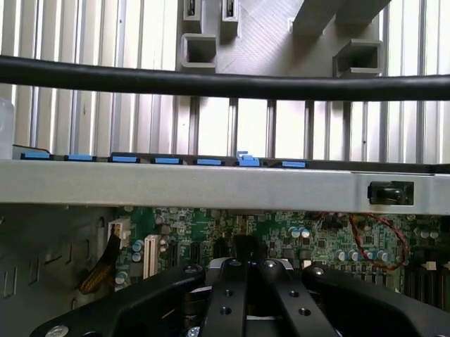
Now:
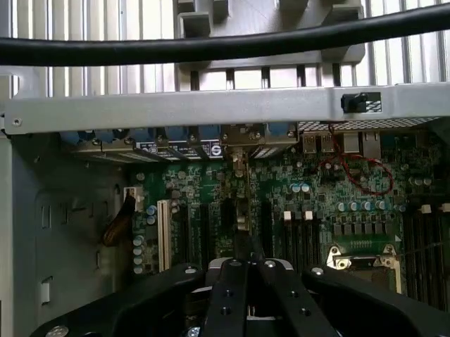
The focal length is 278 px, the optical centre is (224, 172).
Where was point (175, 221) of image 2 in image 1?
[162, 258]
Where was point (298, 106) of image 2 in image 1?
[318, 194]
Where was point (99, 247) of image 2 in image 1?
[76, 294]
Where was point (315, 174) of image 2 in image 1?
[317, 219]
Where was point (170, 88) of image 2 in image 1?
[168, 112]
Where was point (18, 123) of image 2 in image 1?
out of view
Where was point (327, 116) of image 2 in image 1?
[351, 206]
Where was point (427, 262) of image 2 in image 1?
hidden
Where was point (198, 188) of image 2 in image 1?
[191, 224]
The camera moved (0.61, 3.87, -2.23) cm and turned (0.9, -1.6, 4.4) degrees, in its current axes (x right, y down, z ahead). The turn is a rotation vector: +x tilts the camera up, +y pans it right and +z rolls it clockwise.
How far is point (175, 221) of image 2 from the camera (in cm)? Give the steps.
Match in image 1: (162, 258)
Lens distortion: small
With the camera's turn undone = (162, 258) rotated by (-0.9, 1.6, -4.4) degrees = (177, 267)
Shift in y = 267 − 221 = 46 px
Pixels from centre = 267 − 172 = 95 px
Depth = (focal length × move down − pixels from centre × move ahead) ÷ shift = (278 × 3.87 − 95 × (-2.23)) ÷ 46 = (1075.86 − (-211.85)) ÷ 46 = 1287.71 ÷ 46 = 28.0 cm
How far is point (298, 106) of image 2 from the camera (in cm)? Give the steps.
Match in image 1: (318, 194)
Lens distortion: small
With the camera's turn undone = (318, 194) rotated by (-0.9, 1.6, -4.4) degrees = (328, 191)
Shift in y = 191 − 106 = 85 px
Pixels from centre = 191 − 172 = 19 px
Depth = (focal length × move down − pixels from centre × move ahead) ÷ shift = (278 × 3.87 − 19 × (-2.23)) ÷ 85 = (1075.86 − (-42.37)) ÷ 85 = 1118.23 ÷ 85 = 13.2 cm
